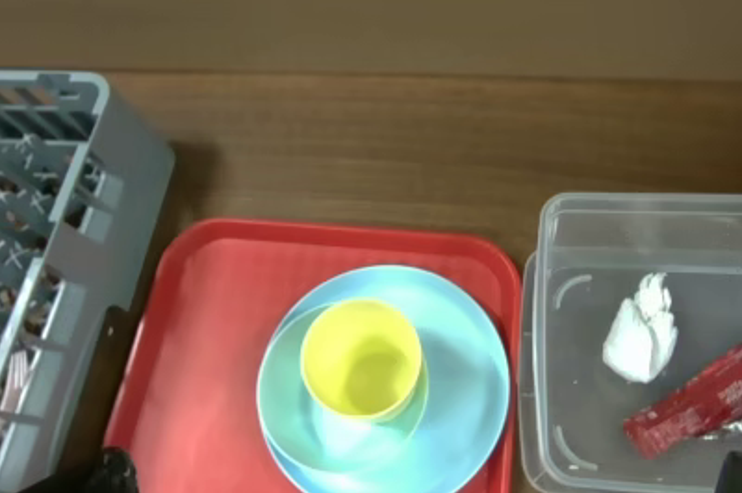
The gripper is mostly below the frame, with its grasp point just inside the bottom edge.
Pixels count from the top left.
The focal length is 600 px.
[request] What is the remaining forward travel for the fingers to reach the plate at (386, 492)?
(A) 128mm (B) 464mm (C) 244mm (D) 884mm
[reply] C
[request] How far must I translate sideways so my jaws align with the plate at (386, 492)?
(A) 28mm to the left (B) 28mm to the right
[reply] A
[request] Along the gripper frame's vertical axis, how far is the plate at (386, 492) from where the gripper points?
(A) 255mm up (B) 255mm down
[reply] B
